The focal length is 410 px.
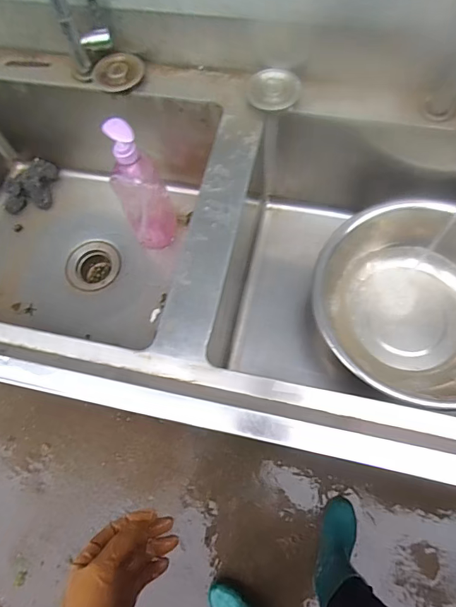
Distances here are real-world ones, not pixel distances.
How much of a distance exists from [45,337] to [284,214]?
51.7 cm

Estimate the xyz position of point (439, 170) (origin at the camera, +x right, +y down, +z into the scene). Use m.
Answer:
(0.357, -0.225, 0.694)

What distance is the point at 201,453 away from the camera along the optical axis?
1.154 meters

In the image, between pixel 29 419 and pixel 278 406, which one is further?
pixel 29 419

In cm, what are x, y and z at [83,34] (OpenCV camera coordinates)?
(-23.0, -42.7, 65.0)

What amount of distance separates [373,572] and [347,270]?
2.649ft

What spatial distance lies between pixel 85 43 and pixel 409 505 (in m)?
1.266

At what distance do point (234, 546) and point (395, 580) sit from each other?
41.3 cm

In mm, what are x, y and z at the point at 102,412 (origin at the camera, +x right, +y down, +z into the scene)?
(-365, 319, 1193)

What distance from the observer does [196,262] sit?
0.533 metres

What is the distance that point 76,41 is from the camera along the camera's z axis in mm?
649

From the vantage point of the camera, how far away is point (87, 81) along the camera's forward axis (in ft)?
2.217

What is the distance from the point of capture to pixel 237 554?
41.95 inches

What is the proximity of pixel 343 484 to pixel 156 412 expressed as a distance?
546 mm

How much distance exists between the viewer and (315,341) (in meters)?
0.761

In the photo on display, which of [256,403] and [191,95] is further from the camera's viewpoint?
[191,95]

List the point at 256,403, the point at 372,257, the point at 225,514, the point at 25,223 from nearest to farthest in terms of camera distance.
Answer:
the point at 256,403 → the point at 372,257 → the point at 25,223 → the point at 225,514

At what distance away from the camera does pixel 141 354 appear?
505 mm

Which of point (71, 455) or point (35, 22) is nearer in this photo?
point (35, 22)

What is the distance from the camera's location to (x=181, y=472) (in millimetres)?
1140

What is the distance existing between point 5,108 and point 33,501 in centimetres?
98.0

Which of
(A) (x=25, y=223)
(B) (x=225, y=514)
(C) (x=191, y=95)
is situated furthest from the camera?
(B) (x=225, y=514)

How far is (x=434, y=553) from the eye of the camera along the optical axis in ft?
3.425
